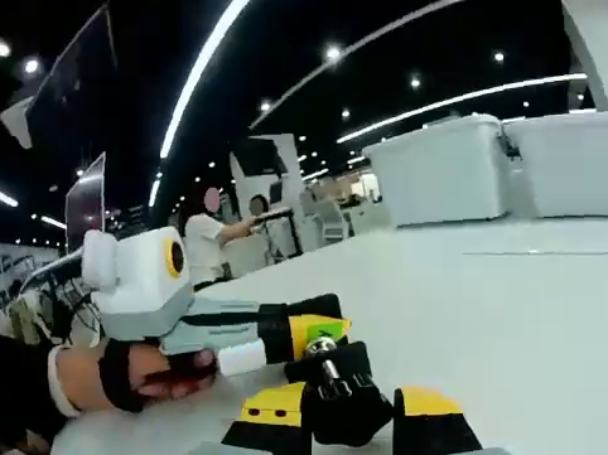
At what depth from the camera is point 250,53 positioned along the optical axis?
273.4 cm

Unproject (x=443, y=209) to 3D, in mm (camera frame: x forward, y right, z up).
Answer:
(678, 389, 58)

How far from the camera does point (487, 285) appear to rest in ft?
0.761

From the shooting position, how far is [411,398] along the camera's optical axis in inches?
2.94

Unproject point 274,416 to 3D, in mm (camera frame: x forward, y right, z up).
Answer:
(71, -13, -61)

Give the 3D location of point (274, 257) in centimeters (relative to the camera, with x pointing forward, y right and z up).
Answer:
(226.7, -25.6, -25.4)

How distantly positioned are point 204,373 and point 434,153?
0.702 m

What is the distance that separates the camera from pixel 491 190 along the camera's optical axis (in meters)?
0.548

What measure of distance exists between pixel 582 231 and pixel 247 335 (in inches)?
21.62

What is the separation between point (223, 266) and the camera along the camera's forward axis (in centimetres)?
170.8

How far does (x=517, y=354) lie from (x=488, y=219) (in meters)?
0.612

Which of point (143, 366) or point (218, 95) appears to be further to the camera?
point (218, 95)

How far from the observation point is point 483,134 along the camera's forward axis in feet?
1.697

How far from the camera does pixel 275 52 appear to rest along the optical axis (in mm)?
2814

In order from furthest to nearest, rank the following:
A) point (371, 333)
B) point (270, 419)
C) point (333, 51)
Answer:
point (333, 51) > point (371, 333) > point (270, 419)

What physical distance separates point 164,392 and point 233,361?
0.079m

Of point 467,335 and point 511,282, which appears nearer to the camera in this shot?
point 467,335

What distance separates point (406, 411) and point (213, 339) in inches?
4.79

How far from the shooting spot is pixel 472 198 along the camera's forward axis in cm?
59.6

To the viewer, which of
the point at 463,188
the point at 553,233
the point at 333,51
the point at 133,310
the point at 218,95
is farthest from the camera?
the point at 218,95

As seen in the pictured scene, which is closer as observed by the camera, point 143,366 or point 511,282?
point 143,366

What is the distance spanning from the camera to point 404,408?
0.229 feet

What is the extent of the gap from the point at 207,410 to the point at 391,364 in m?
0.139
